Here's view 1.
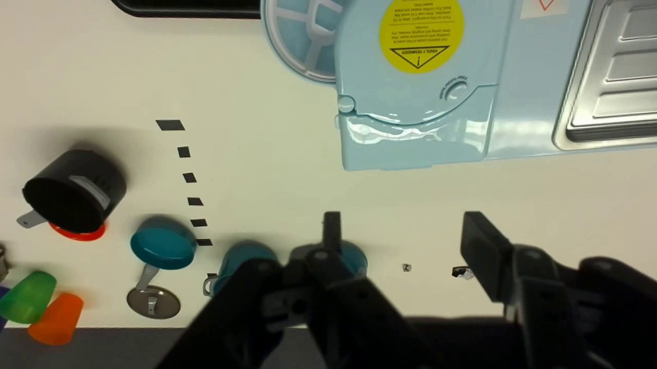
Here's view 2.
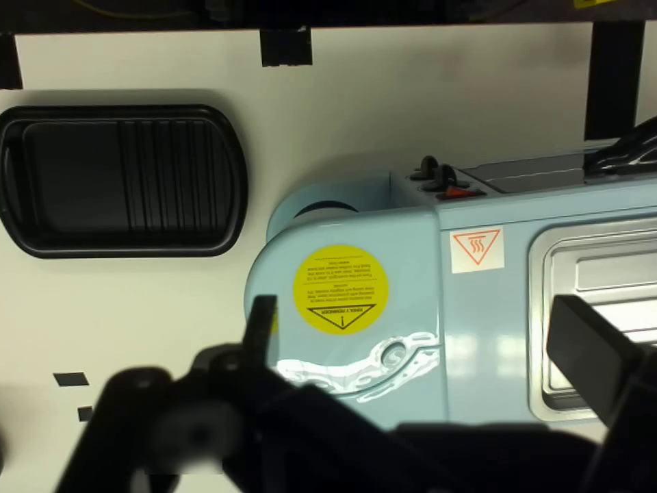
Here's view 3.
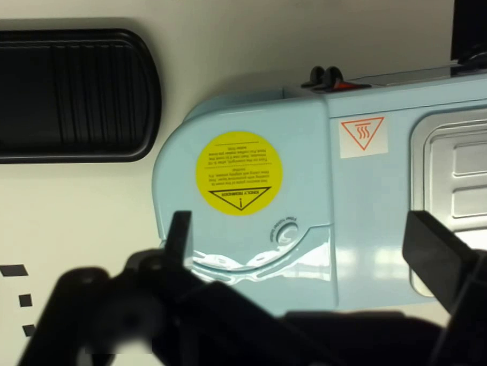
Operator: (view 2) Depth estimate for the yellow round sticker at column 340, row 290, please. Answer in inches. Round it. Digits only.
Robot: 14
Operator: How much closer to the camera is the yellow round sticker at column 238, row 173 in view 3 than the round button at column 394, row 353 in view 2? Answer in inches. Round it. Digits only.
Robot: 2
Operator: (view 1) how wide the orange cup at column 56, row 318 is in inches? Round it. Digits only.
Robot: 3
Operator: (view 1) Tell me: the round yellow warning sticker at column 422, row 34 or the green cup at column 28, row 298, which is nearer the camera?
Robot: round yellow warning sticker
